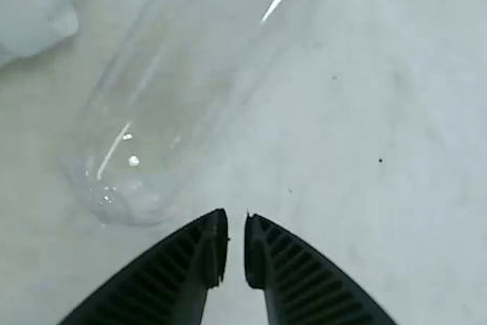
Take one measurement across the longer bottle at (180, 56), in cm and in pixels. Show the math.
True size ≈ 3.9 cm
Endpoints: (133, 26), (238, 92)
Size in the image = √((238 − 133)² + (92 − 26)²) = 124 px
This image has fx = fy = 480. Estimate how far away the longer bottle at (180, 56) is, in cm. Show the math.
Distance from the camera = focal length × true size ÷ size in the image = 480 × 3.9 ÷ 124 = 15.1 cm
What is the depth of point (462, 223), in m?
0.18
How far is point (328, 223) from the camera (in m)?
0.18
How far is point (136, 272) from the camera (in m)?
0.11
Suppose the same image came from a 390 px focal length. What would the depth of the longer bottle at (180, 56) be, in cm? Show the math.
Distance from the camera = focal length × true size ÷ size in the image = 390 × 3.9 ÷ 124 = 12.3 cm
